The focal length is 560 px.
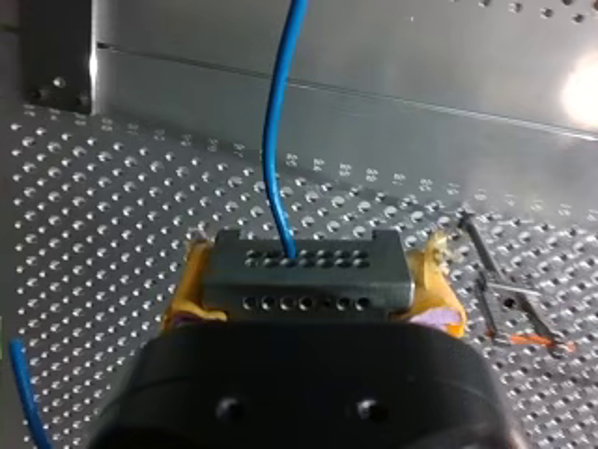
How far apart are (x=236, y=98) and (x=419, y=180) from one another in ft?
0.477

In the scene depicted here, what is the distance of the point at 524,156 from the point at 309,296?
323mm

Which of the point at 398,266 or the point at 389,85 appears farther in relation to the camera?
the point at 389,85

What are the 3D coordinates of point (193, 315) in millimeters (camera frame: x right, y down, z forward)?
(-22, 19, 118)

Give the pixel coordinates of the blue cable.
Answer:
(271, 120)

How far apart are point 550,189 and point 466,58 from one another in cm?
11.2

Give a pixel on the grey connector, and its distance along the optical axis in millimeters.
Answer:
(301, 257), 125 millimeters

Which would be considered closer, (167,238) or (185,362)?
(185,362)

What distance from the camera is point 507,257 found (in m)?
0.420

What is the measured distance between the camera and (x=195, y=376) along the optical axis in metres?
0.077

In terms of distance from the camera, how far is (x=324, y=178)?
1.365ft

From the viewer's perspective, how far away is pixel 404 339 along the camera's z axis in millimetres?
83

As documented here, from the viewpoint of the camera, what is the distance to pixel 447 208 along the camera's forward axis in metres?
0.413

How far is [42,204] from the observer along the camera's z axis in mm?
450

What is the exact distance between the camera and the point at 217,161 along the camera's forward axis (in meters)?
0.421

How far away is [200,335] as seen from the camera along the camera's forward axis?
84mm

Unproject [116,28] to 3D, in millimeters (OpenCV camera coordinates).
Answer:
(-128, -137, 396)

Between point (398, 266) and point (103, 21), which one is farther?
point (103, 21)

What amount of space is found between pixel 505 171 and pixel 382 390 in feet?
1.170
